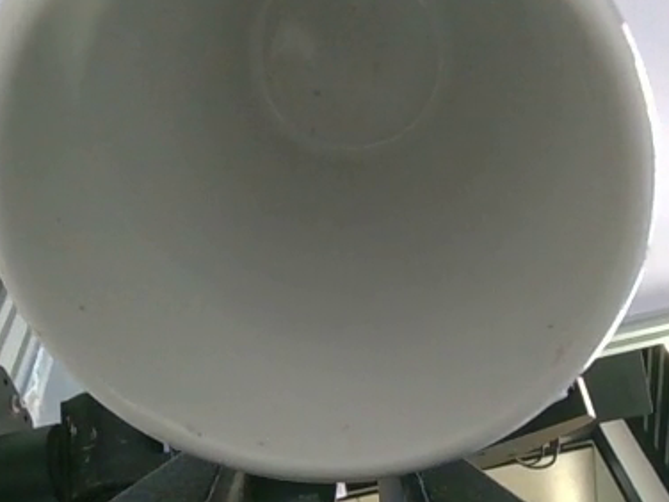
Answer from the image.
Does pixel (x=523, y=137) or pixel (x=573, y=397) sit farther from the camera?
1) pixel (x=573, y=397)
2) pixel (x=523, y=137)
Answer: 1)
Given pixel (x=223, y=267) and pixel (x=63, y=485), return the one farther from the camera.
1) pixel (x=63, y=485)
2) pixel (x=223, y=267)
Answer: 1)
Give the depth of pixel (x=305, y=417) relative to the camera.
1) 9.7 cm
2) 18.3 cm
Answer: 1)
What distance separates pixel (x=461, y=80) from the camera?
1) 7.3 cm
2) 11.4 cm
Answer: 2)
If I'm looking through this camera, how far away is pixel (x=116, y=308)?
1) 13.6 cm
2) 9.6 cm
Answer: 2)
